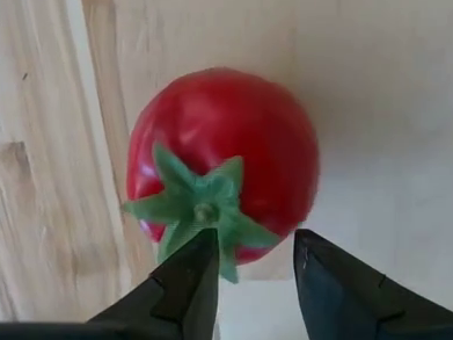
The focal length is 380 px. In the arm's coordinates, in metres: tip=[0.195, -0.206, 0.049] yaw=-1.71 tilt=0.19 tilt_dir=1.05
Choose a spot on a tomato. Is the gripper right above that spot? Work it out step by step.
Tomato: pixel (221, 115)
Where the gripper would land: (261, 244)
Offset right in the image ≈ -0.013 m
Offset up in the image ≈ 0.037 m
Image right, in the arm's axes = (cos(yaw), sin(yaw)) = (cos(-1.71), sin(-1.71)) = (-0.139, -0.990)
Image up, in the arm's axes = (-sin(yaw), cos(yaw)) = (0.990, -0.139)
Move = offset right · image right + offset up · image up = -0.013 · (-0.139, -0.990) + 0.037 · (0.990, -0.139) = (0.038, 0.008) m
New position = tip + move = (0.195, -0.206) + (0.038, 0.008) = (0.233, -0.198) m
Length of the move = √(0.038² + 0.008²) = 0.039 m
Lined up (within 0.02 m)? 0.039 ≥ 0.02, so no
